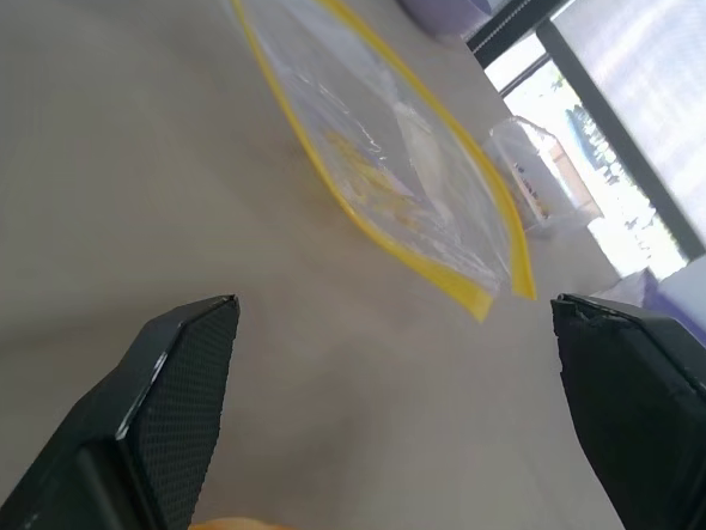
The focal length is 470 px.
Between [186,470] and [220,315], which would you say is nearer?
[186,470]

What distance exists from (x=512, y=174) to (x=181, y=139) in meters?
0.297

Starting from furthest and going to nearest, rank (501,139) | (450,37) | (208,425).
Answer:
(450,37) → (501,139) → (208,425)

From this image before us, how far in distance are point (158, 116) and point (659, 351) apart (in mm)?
178

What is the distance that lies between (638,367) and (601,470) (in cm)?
2.2

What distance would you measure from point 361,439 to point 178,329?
0.372 ft

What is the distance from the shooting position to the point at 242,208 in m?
0.188

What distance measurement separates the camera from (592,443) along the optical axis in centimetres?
8.3

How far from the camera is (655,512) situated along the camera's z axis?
0.219 ft

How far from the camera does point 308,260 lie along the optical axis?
199 millimetres

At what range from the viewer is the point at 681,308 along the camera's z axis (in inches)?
13.23

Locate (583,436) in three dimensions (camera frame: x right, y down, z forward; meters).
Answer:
(0.043, 0.032, 0.087)

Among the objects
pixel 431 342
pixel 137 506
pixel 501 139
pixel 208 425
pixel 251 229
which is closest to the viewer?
pixel 137 506

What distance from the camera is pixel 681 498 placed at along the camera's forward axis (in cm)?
6.2

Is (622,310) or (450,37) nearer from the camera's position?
(622,310)

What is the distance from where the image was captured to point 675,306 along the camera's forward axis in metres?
0.335

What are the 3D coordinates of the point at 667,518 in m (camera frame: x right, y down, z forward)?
(0.044, 0.035, 0.064)

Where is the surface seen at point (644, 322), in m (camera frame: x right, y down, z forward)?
(0.047, 0.009, 0.075)

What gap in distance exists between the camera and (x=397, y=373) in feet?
0.664

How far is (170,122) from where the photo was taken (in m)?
0.184

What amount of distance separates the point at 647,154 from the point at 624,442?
31.42 inches

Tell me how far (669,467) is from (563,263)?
1.306ft

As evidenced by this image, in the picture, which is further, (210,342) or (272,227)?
(272,227)
